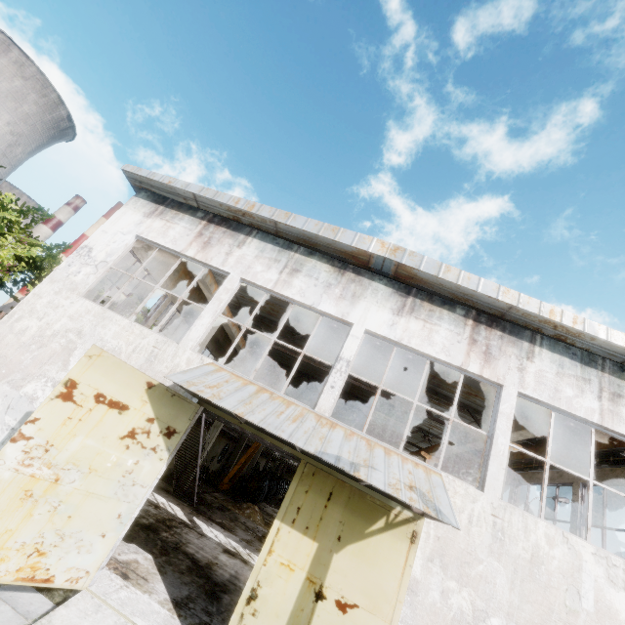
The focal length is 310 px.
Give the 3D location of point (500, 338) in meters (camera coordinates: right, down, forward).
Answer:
(5.17, 0.71, 8.59)

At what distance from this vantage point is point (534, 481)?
13367 mm

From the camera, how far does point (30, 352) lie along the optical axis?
8.44m

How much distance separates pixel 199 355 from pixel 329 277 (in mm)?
4354

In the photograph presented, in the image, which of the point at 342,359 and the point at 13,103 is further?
the point at 13,103

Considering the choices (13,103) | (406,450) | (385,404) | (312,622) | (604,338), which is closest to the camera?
(312,622)

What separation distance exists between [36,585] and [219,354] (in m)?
16.9

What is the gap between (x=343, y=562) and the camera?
6262 millimetres

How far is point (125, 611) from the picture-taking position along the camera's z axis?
6.08m

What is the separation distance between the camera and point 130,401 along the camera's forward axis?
6.53 metres

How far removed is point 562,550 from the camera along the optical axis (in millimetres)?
6352

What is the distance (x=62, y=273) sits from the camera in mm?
9664

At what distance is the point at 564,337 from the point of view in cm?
846

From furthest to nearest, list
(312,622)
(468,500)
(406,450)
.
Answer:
(406,450) → (468,500) → (312,622)

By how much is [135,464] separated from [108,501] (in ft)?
2.48

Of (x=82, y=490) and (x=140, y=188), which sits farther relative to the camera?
(x=140, y=188)

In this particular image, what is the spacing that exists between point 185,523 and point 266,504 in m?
19.7

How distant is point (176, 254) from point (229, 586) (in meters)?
10.4

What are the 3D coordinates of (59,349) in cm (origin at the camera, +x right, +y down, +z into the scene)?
(-687, 99, 848)

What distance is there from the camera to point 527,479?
45.4 ft

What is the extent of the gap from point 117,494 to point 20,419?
3.50 m

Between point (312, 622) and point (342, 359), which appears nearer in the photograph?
point (312, 622)

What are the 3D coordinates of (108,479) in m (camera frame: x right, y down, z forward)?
(-4.09, 3.35, 6.28)
